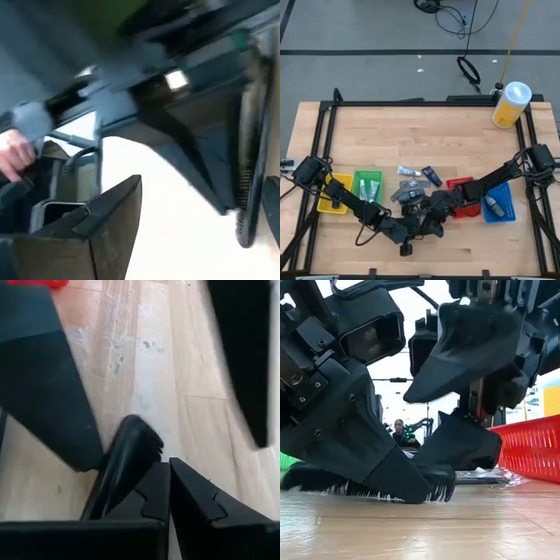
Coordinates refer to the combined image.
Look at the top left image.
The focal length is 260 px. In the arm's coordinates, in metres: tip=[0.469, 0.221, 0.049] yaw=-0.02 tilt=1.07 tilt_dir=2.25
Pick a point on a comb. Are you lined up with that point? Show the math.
Comb: pixel (249, 148)
Going straight down, the gripper lands at: (246, 195)
Gap right in the image ≈ 0.006 m
Gap up in the image ≈ 0.023 m
Image right, in the arm's axes = (cos(yaw), sin(yaw)) = (cos(-0.02), sin(-0.02)) = (1.000, -0.020)
Image up, in the arm's axes = (-sin(yaw), cos(yaw)) = (0.020, 1.000)
Move = gap right * image right + gap up * image up = 0.006 * (1.000, -0.020) + 0.023 * (0.020, 1.000) = (0.006, 0.023) m
Target = tip + move = (0.469, 0.221) + (0.006, 0.023) = (0.475, 0.244) m
Distance to move = sqrt(0.006^2 + 0.023^2) = 0.024 m
Lined up (within 0.02 m)? 0.024 >= 0.02, so no
